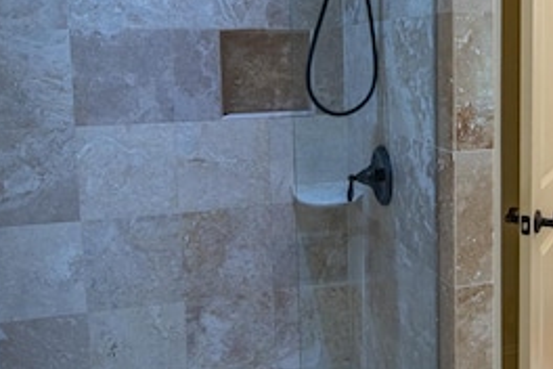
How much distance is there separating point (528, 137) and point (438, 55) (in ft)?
1.40

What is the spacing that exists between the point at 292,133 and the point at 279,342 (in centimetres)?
77

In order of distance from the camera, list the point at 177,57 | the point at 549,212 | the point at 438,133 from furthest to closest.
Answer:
1. the point at 177,57
2. the point at 549,212
3. the point at 438,133

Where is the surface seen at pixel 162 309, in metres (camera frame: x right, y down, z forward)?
(-0.38, 0.42, 2.30)

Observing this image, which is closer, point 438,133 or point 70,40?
point 438,133

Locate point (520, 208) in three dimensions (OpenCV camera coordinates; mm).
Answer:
(697, 68, 1706)

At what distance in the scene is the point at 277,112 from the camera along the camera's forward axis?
2.28 meters

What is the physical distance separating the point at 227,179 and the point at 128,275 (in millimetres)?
461

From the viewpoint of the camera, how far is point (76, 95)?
2.14 meters

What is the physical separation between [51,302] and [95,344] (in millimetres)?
205

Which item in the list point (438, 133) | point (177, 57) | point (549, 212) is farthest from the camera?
point (177, 57)

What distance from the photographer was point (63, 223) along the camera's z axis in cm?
221

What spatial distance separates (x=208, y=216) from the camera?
2.27 metres

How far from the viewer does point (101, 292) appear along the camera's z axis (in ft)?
7.42

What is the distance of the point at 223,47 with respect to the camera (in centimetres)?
220

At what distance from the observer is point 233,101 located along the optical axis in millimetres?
2262

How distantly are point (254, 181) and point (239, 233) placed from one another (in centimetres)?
19

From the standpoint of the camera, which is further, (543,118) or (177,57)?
(177,57)

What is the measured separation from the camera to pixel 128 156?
7.24 feet

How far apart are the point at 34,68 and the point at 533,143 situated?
1.57 meters

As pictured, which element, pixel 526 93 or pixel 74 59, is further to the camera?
pixel 74 59

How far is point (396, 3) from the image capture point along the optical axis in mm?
1615

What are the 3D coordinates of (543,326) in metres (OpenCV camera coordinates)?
(0.82, 0.43, 1.86)
